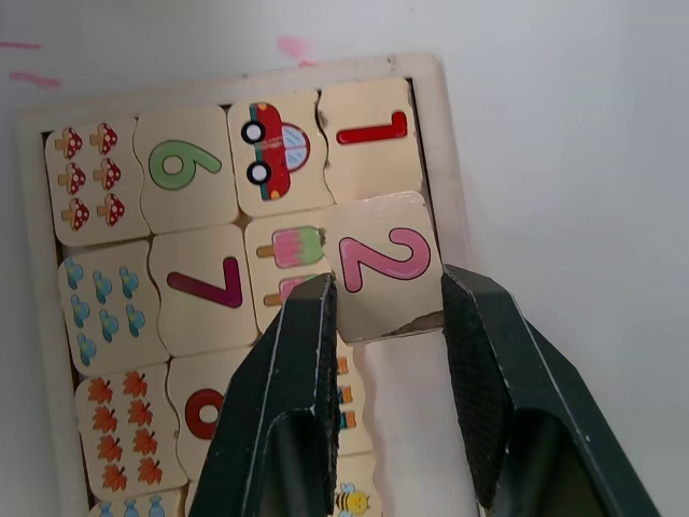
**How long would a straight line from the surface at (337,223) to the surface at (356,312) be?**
0.9 in

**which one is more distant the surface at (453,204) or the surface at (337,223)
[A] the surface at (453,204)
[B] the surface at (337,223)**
A

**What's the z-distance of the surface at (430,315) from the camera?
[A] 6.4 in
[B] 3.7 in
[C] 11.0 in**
B

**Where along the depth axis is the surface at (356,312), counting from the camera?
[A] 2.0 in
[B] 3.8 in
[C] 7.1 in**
B

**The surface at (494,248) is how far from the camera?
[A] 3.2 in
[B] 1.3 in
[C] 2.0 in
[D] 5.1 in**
D

